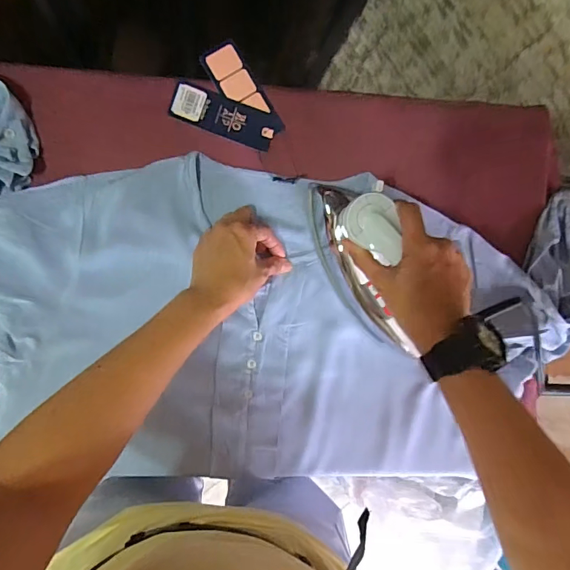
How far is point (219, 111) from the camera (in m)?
0.509
